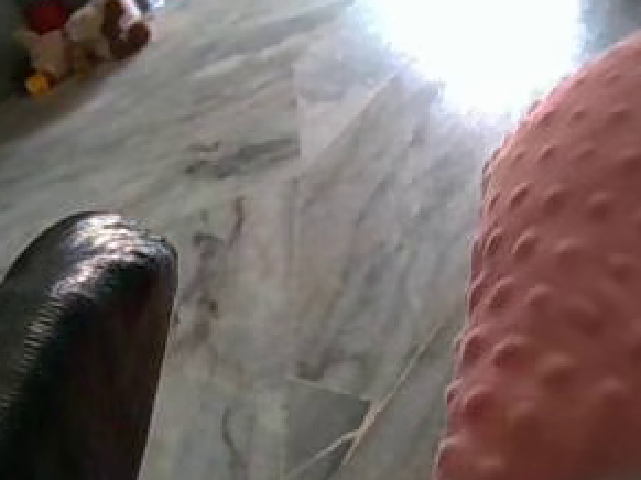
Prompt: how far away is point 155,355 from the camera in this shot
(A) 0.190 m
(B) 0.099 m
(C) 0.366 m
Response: (B) 0.099 m

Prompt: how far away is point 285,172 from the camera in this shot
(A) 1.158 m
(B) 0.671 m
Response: (A) 1.158 m

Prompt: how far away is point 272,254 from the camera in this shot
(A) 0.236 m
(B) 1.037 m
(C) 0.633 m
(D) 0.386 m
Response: (B) 1.037 m

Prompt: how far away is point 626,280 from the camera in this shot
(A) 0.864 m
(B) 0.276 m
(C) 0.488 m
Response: (B) 0.276 m

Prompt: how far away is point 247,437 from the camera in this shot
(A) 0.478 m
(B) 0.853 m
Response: (B) 0.853 m

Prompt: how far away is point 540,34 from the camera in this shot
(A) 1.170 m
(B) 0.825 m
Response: (A) 1.170 m

